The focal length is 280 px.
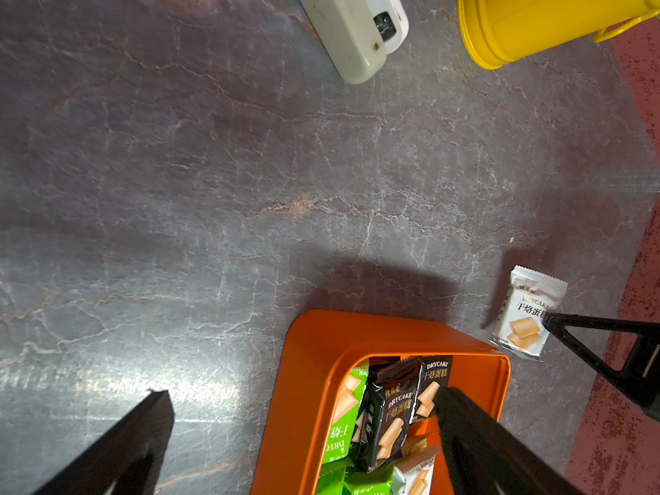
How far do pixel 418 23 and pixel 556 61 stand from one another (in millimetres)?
219

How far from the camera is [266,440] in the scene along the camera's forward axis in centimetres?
18.9

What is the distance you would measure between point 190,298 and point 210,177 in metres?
0.066

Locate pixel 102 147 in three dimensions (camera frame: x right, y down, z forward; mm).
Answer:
(-107, -44, 120)

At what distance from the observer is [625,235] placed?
553 mm

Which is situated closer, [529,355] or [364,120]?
[364,120]

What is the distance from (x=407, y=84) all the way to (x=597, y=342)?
24.66 inches

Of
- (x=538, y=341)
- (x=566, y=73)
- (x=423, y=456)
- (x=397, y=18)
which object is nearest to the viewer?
(x=397, y=18)

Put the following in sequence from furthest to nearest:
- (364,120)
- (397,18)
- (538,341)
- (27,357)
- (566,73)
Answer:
(566,73) > (538,341) > (364,120) > (397,18) > (27,357)

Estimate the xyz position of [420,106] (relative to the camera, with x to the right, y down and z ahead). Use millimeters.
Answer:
(70, -105, 229)

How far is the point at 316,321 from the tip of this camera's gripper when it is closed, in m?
0.092

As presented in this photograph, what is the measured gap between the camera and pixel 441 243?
27.0 centimetres

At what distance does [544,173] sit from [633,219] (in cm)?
36.6

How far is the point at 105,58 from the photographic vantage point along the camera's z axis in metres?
0.116

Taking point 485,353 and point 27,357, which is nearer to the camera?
point 27,357

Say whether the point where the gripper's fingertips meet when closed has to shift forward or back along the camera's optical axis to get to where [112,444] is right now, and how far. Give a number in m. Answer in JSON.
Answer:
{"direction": "back", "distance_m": 0.031}

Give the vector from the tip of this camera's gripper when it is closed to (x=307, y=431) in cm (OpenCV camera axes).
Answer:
(-0.4, 4.6, 5.9)

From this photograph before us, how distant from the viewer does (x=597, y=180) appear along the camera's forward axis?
1.456 ft

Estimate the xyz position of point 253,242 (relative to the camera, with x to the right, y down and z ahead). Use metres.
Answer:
(-0.048, -0.003, 0.169)

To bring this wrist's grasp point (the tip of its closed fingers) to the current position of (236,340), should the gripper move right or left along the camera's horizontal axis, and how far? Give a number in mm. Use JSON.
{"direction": "left", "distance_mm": 51}

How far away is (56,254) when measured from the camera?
117 mm

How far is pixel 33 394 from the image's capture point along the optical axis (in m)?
0.119

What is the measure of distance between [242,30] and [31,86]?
0.328 ft

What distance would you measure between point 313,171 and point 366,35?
0.251 feet

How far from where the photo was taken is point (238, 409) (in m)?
0.180

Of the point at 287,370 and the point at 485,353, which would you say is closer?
the point at 287,370

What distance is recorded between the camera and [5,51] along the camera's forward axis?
0.099 m
